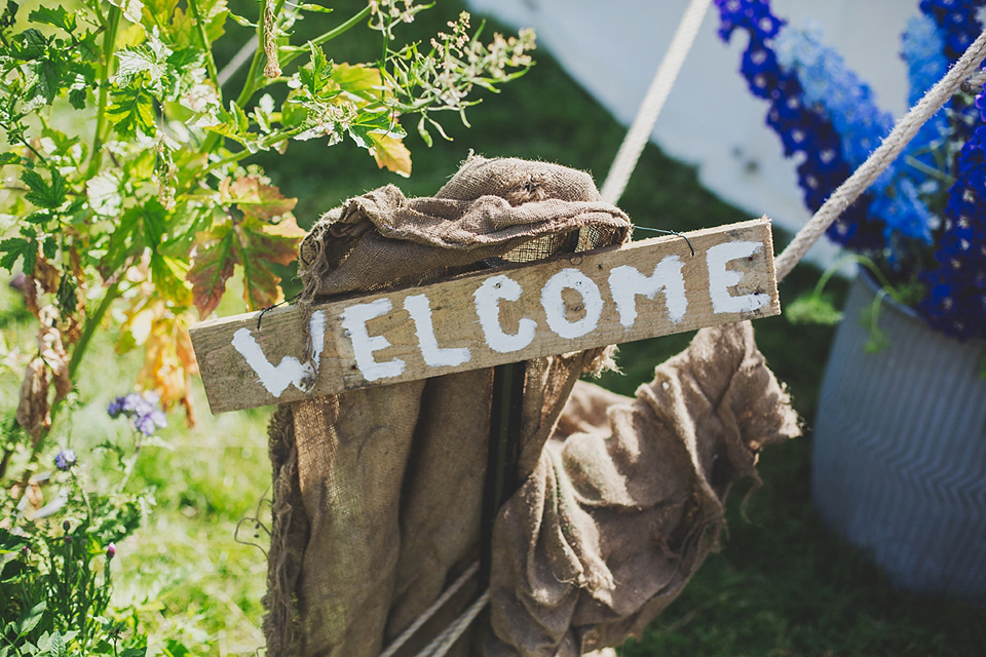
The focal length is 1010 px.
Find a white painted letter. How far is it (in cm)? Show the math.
Position in the image: (287, 363)
Edge pixels: (247, 363), (320, 351)
Size in the image = √((320 - 247)² + (363 - 351)²) = 74 px
True size ≈ 6.0 cm
Depth = focal length × true size / size in the image = 1010 × 6.0 / 74 = 81.9 cm
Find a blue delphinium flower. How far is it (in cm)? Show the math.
Position in the image: (855, 125)
Edge pixels: (789, 27), (924, 240)
Size in the image = √((924 - 789)² + (240 - 27)²) = 252 px
True size ≈ 33.3 cm
Depth = focal length × true size / size in the image = 1010 × 33.3 / 252 = 133.5 cm
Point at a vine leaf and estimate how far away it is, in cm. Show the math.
Position in the image: (244, 254)
Edge pixels: (192, 290), (298, 227)
Size in the image = √((298 - 192)² + (290 - 227)²) = 123 px
True size ≈ 11.5 cm
Depth = focal length × true size / size in the image = 1010 × 11.5 / 123 = 94.4 cm
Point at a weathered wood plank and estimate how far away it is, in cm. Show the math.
Position in the image: (495, 316)
Edge pixels: (203, 370), (770, 267)
Size in the image = √((770 - 203)² + (370 - 267)²) = 576 px
True size ≈ 45.7 cm
Depth = focal length × true size / size in the image = 1010 × 45.7 / 576 = 80.1 cm
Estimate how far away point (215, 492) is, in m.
1.502
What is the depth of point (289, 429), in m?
0.861
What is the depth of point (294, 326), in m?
0.793
